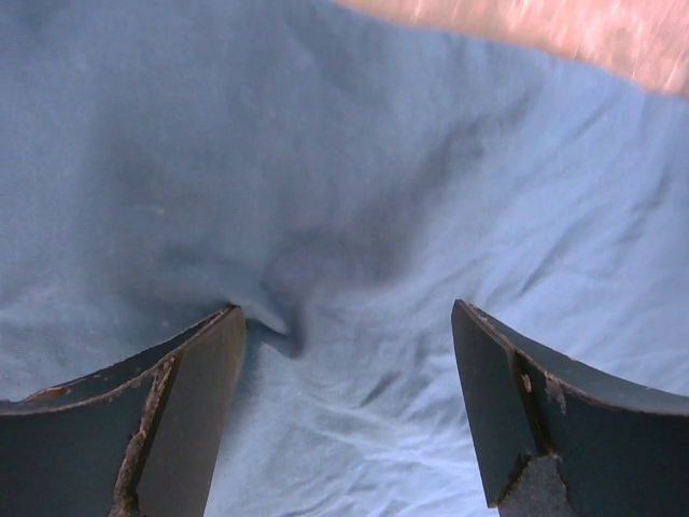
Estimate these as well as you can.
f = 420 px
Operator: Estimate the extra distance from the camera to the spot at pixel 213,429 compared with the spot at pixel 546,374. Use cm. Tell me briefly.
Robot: It's 3.7 centimeters deeper.
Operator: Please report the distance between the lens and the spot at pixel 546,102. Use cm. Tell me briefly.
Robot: It's roughly 18.1 centimeters from the lens.
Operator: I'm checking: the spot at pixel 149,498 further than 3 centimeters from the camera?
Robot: Yes.
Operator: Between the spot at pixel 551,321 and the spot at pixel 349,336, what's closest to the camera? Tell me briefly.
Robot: The spot at pixel 349,336 is closer to the camera.
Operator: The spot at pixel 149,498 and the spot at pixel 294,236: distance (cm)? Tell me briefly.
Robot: About 9.2 centimeters apart.
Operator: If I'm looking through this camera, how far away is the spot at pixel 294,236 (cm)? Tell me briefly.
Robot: Looks like 15.3 centimeters.
